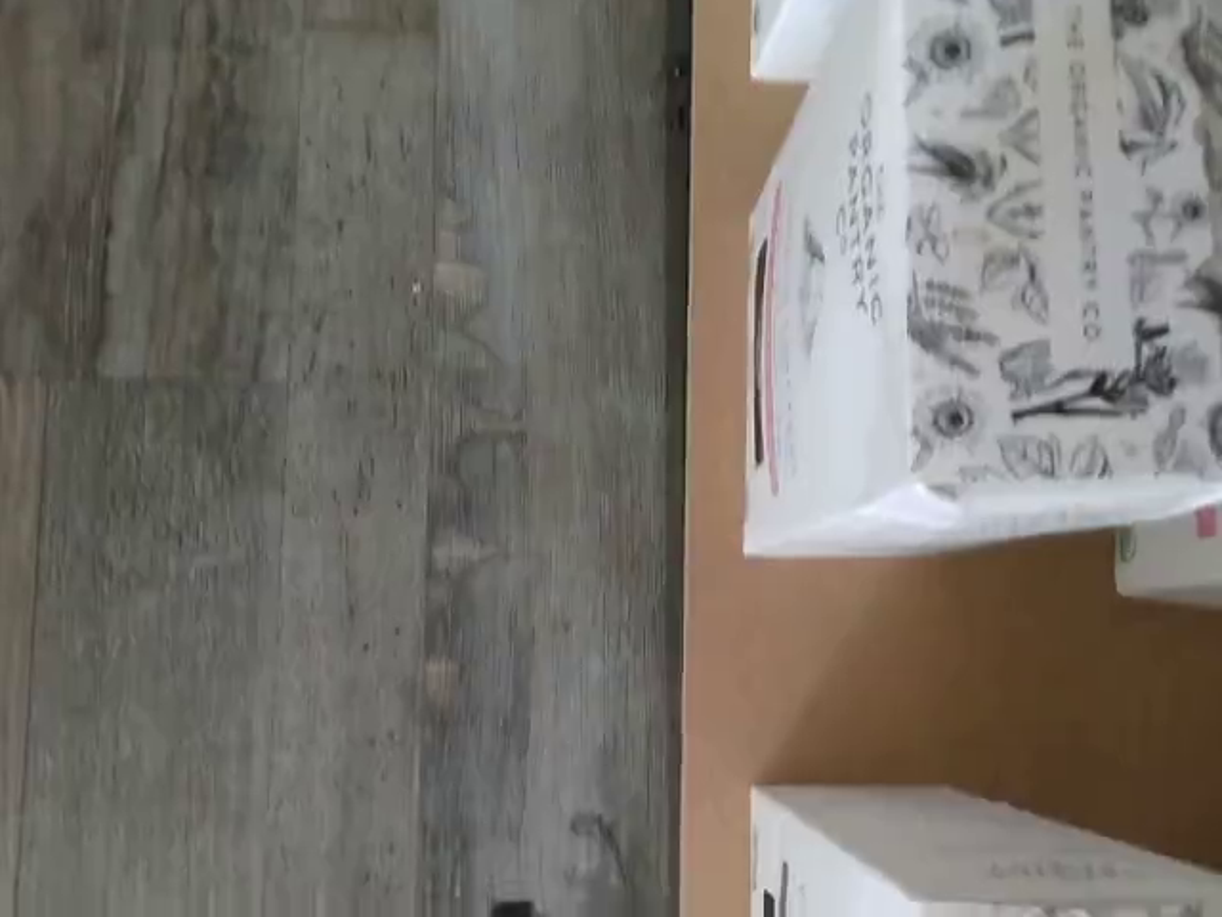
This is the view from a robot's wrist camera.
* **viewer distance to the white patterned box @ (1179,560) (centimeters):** 34.7
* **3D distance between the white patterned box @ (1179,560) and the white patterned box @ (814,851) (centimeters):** 15.4
